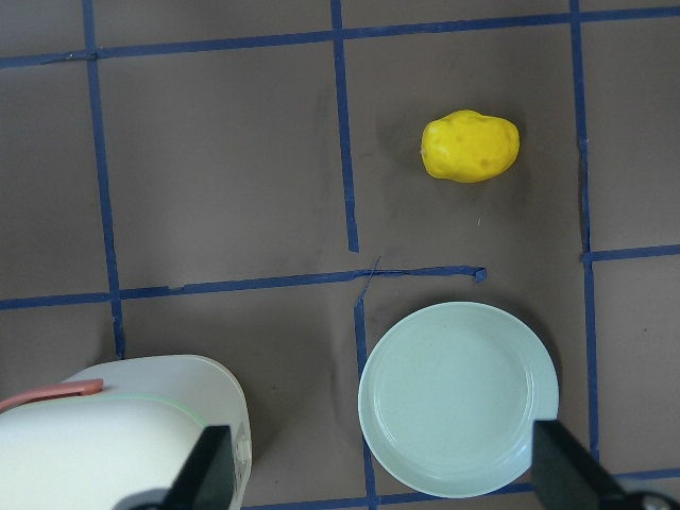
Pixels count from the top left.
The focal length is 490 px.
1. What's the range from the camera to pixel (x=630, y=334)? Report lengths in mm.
507 mm.
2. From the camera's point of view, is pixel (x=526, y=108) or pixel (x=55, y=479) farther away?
Pixel (x=526, y=108).
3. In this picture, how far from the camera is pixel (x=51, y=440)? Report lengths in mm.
326 mm.
